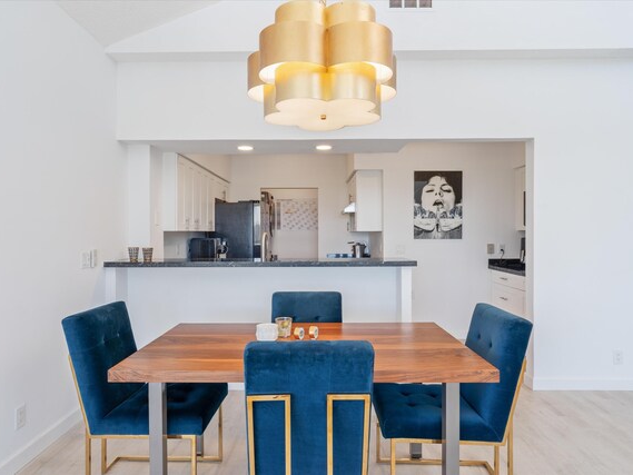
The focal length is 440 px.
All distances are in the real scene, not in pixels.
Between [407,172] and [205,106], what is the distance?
250 centimetres

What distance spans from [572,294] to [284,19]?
301 cm

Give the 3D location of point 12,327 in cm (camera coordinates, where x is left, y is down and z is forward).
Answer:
(153, 45, 220)

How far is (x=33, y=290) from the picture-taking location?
2358mm

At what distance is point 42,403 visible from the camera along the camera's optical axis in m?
2.46

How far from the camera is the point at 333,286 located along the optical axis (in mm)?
3349

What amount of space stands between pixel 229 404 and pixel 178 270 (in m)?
1.06

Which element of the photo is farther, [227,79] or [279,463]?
[227,79]

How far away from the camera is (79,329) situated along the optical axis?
1827mm

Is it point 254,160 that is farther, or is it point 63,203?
point 254,160

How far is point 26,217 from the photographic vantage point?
2289 millimetres

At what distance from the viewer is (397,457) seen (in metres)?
2.38

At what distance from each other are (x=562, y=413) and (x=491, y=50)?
256 cm

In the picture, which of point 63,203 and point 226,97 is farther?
point 226,97

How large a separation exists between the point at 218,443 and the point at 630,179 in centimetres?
349

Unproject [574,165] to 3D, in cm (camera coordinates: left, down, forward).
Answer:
(-198, -56, 343)

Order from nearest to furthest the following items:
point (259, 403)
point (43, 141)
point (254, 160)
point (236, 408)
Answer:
1. point (259, 403)
2. point (43, 141)
3. point (236, 408)
4. point (254, 160)

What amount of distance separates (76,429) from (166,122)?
2.20 m

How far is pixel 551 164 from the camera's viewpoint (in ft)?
11.2

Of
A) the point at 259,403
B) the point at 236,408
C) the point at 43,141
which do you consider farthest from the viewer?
the point at 236,408

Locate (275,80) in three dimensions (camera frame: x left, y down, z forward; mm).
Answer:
(158, -599, 1681)

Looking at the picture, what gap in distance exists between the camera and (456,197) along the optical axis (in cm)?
500

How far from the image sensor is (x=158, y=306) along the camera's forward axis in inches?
133
